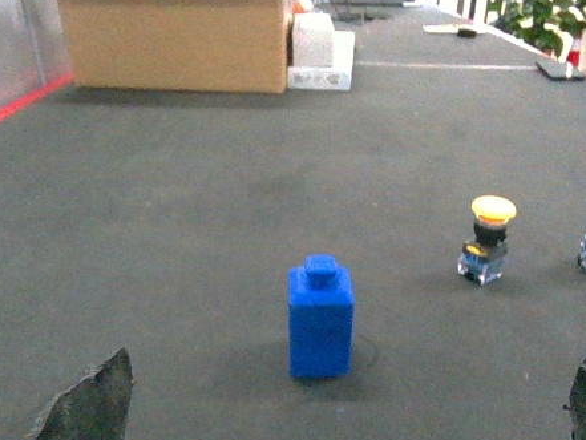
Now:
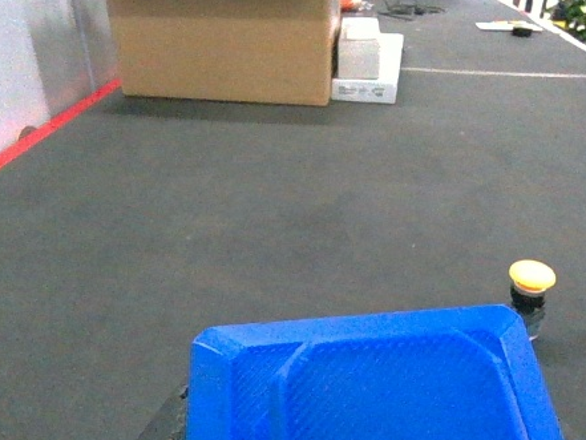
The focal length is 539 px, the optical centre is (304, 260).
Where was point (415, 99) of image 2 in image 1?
[368, 87]
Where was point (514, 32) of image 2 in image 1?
[460, 34]
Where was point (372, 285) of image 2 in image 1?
[338, 238]
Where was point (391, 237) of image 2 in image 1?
[353, 198]
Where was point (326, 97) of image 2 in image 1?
[282, 84]
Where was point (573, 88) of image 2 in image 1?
[518, 77]
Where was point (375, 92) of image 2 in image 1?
[330, 79]
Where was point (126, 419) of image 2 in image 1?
[91, 363]
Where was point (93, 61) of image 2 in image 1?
[43, 54]
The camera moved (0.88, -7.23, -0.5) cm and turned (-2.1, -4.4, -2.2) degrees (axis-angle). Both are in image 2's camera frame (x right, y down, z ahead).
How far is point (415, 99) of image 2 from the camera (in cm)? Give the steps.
Same point in image 1: (368, 87)
Lens distortion: small
Corrected for the turn = (368, 87) rotated by (2.1, 4.4, 2.2) degrees = (419, 66)
Disparity in y = 66 - 99 = -33 px
Pixels from centre = 66 - 260 = -194 px
Depth = (focal length × move down - pixels from centre × move ahead) / disparity = (539 × (-7.23) - (-194) × (-0.5)) / (-33) = (-3896.97 - 97) / (-33) = -3993.97 / (-33) = 121.0 cm
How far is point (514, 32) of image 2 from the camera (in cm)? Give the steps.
Same point in image 1: (460, 34)
Lens distortion: small
Corrected for the turn = (460, 34) rotated by (2.1, 4.4, 2.2) degrees = (518, 11)
Disparity in y = 11 - 32 = -21 px
Pixels from centre = 11 - 260 = -249 px
Depth = (focal length × move down - pixels from centre × move ahead) / disparity = (539 × (-7.23) - (-249) × (-0.5)) / (-21) = (-3896.97 - 124.5) / (-21) = -4021.47 / (-21) = 191.5 cm
